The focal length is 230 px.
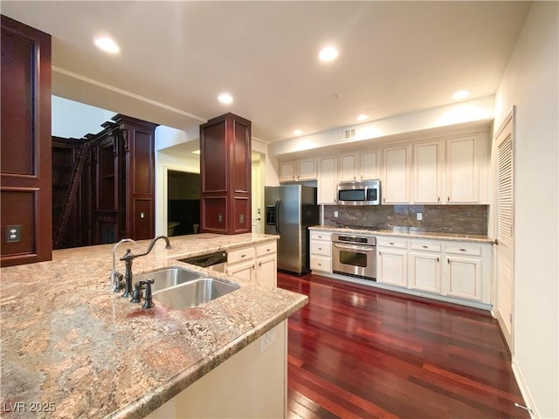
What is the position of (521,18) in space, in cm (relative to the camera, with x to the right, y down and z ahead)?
(164, -129, 157)

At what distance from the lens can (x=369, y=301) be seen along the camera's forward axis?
3.13 metres

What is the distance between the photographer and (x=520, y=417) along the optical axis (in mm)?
1434

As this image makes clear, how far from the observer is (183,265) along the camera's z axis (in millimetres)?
1715

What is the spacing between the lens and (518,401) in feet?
5.06

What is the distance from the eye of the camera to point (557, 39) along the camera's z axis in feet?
3.87

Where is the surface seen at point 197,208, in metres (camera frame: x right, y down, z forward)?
(-2.39, -0.04, 6.77)

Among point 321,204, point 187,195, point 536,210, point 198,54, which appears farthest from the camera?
point 187,195

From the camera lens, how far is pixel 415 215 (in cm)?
382

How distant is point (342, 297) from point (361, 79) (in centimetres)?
273

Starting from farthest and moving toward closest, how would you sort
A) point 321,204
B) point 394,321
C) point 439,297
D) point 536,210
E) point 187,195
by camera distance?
point 187,195 → point 321,204 → point 439,297 → point 394,321 → point 536,210

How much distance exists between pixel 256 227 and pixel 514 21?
439 cm

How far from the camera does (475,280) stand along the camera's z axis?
288cm

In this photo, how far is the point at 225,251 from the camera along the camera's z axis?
8.02 feet

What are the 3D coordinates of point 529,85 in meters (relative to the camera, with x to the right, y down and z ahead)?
(1.69, -0.83, 1.56)

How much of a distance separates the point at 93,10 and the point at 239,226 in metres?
2.50

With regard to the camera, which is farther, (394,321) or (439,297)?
(439,297)

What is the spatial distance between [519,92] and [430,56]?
71 centimetres

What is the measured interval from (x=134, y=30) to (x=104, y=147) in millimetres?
4215

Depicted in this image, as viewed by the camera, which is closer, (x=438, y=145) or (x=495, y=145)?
(x=495, y=145)

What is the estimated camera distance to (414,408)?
4.92 ft

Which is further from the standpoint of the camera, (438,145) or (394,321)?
(438,145)

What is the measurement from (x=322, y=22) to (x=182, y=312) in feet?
6.49
